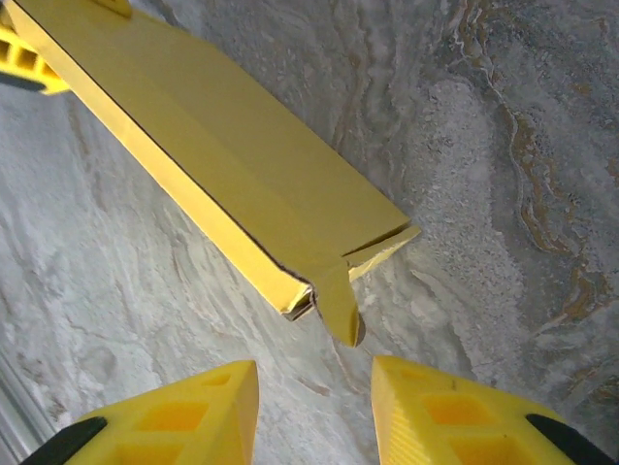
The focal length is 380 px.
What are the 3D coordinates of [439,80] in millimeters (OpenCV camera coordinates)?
(85, -99, 246)

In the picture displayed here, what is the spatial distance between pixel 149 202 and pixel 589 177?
0.305 m

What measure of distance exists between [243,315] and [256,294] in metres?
0.018

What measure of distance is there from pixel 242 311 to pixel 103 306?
0.418 ft

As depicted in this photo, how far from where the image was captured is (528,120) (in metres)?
0.229

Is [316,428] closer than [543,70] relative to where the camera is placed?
No

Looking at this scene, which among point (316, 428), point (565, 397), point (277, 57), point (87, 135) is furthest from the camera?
point (87, 135)

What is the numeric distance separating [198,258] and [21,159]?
0.210m

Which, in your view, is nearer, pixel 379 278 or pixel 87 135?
pixel 379 278

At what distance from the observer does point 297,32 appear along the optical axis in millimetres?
276

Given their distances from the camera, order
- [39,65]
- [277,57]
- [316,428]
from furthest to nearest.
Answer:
[277,57] > [316,428] > [39,65]

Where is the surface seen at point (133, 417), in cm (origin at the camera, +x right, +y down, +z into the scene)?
(-3.0, 3.2, 6.5)

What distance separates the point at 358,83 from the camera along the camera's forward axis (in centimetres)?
26.1

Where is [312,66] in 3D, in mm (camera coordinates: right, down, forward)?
(2, -119, 271)

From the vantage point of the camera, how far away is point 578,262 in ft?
0.713

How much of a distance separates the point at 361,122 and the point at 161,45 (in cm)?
13.1

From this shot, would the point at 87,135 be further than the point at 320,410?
Yes

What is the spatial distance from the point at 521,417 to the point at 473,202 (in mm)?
192

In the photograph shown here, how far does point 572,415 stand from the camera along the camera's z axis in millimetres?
215

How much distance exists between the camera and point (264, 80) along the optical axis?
281 millimetres

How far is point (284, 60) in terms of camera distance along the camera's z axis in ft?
0.911

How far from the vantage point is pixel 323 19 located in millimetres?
271

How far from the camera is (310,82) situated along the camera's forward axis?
271 millimetres
